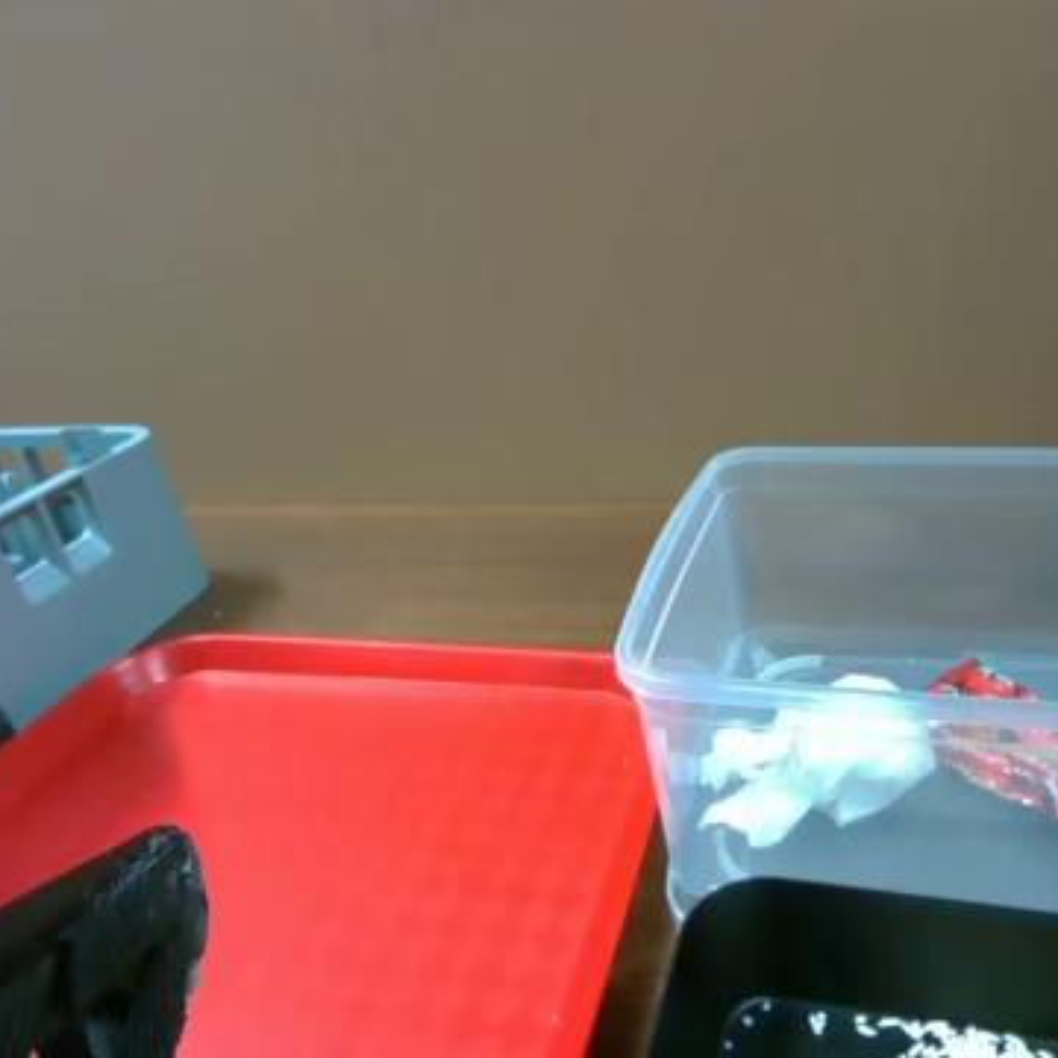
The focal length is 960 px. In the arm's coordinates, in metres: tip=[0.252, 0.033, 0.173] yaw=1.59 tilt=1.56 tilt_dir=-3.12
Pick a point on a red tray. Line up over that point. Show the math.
Red tray: pixel (398, 783)
Where the gripper would land: below the image
Error right in the image ~ -0.125 m
Error up in the image ~ 0.240 m
Image right, in the arm's axes = (cos(yaw), sin(yaw)) = (cos(1.59), sin(1.59)) = (-0.019, 1.000)
Image up, in the arm's axes = (-sin(yaw), cos(yaw)) = (-1.000, -0.019)
Move = error right * image right + error up * image up = -0.125 * (-0.019, 1.000) + 0.240 * (-1.000, -0.019) = (-0.238, -0.130) m
Goal = tip + move = (0.252, 0.033) + (-0.238, -0.130) = (0.014, -0.097) m
Length of the move = sqrt((-0.238)**2 + (-0.130)**2) = 0.271 m
Lined up already (within 0.02 m)? 0.271 >= 0.02, so no
